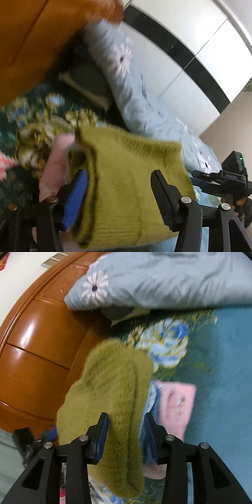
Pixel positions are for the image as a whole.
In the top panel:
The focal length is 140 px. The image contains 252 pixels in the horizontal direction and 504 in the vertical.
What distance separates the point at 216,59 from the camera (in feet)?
4.780

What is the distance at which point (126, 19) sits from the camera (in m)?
1.259

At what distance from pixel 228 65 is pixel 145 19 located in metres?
1.287

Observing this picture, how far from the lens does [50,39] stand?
300mm

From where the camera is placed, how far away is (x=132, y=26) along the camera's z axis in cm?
130.8

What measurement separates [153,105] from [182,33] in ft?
3.533

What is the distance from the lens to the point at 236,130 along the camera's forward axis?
2326 mm

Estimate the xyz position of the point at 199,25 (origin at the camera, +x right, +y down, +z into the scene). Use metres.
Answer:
(0.924, -1.242, 1.231)

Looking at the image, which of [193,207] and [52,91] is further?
[52,91]

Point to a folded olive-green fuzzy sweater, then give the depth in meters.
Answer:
(129, 179), 0.182 meters

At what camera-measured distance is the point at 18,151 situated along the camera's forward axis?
0.787ft

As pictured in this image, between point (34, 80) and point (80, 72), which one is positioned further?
point (80, 72)

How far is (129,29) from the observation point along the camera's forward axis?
132.3 cm

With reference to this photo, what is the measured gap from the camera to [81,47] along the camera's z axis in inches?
19.47

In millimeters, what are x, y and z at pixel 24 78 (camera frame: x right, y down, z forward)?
(-291, -146, 317)

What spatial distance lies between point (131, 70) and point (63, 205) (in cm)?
58.3

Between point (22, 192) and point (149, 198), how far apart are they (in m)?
0.227

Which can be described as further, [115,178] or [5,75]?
[5,75]
